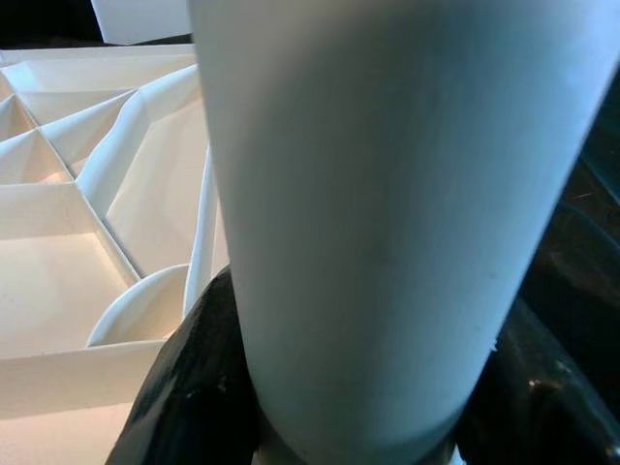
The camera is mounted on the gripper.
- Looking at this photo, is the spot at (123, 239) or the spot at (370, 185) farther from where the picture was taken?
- the spot at (123, 239)
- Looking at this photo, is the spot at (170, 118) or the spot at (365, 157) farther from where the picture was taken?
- the spot at (170, 118)
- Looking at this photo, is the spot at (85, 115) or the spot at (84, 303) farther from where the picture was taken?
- the spot at (85, 115)
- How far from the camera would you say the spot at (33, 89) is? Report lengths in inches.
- 11.9 in
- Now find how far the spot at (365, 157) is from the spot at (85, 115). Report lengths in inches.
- 10.8 in
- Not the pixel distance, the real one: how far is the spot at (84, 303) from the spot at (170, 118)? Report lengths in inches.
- 6.5 in
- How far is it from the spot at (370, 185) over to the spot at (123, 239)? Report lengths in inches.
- 6.0 in
